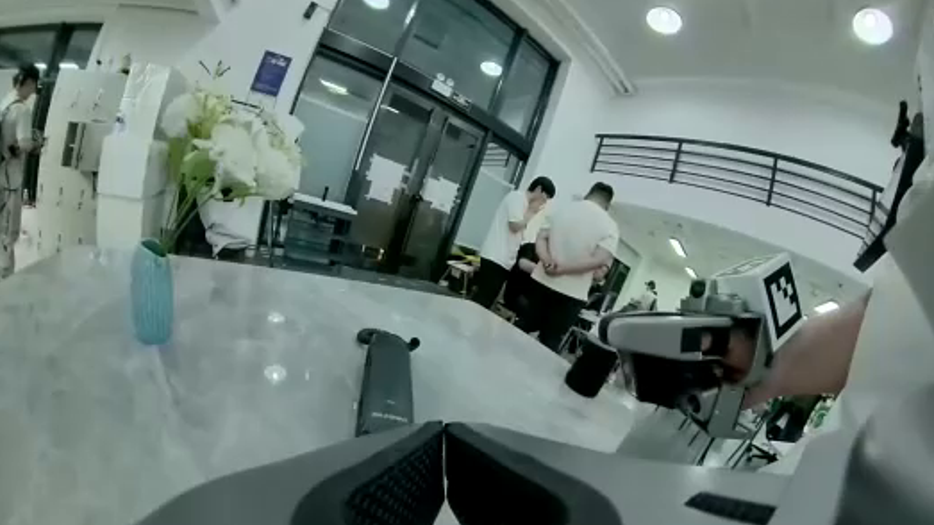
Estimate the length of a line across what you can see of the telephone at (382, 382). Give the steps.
Actual size ~ 5.4 cm
Edge pixels: (360, 382), (410, 382)
Apparent size = 410 - 360 = 50 px
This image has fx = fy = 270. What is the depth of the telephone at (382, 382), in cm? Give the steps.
Depth = focal length * actual size / apparent size = 270 * 5.4 / 50 = 29.2 cm
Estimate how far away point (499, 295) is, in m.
2.33
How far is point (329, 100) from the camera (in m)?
2.48
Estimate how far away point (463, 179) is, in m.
3.65
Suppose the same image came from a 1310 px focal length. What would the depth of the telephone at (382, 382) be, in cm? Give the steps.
Depth = focal length * actual size / apparent size = 1310 * 5.4 / 50 = 141.5 cm
